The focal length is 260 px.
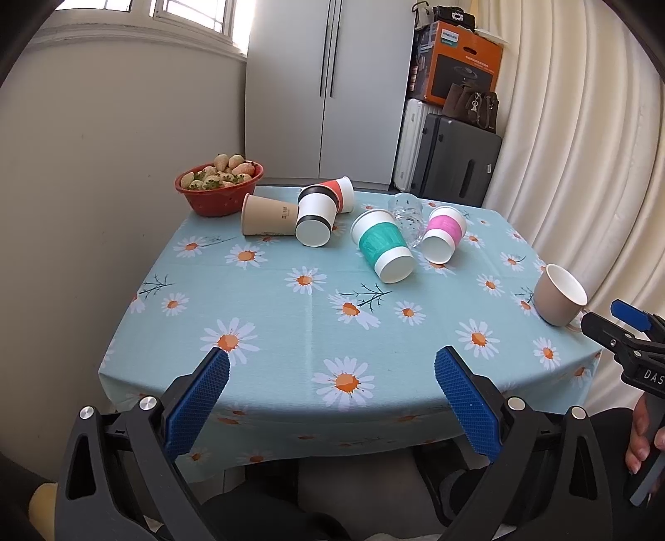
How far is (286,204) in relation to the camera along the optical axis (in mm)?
404

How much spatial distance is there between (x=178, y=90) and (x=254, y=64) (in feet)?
2.63

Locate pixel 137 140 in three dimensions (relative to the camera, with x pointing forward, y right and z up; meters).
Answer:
(0.498, -0.567, 0.400)

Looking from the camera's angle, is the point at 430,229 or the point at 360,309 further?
the point at 430,229

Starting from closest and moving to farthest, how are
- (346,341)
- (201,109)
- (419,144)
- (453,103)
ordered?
(346,341) → (201,109) → (453,103) → (419,144)

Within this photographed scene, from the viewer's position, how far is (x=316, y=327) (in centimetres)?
29.3

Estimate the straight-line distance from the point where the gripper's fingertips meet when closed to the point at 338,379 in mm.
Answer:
133

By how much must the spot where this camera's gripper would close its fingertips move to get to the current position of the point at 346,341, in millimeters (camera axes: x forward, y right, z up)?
(152, 14, -35)

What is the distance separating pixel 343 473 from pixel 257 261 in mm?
513

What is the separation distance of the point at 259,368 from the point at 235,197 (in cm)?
32.7

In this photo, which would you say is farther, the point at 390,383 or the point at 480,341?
the point at 480,341

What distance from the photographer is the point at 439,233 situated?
0.38 m

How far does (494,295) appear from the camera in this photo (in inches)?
14.30

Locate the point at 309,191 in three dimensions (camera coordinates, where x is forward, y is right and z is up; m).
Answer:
(0.423, -0.043, 0.149)

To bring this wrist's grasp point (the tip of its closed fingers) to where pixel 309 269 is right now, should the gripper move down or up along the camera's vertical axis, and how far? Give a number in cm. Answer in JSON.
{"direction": "up", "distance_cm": 4.7}

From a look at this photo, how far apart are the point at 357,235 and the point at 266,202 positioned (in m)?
0.16

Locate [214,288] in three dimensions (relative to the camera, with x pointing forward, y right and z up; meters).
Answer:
(0.322, -0.162, -0.013)

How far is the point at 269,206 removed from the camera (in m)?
0.39

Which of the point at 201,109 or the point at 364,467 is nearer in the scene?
the point at 364,467

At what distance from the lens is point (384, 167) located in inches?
64.72

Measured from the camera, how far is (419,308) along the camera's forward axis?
0.33 metres

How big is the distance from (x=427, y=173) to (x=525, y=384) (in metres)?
1.28

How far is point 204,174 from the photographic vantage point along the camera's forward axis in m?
0.42

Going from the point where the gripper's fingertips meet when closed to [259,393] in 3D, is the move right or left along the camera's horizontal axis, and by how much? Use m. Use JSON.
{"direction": "left", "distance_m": 0.071}

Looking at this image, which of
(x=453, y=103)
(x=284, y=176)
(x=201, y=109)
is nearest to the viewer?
(x=201, y=109)

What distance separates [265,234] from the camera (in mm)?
416

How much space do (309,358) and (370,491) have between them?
0.46m
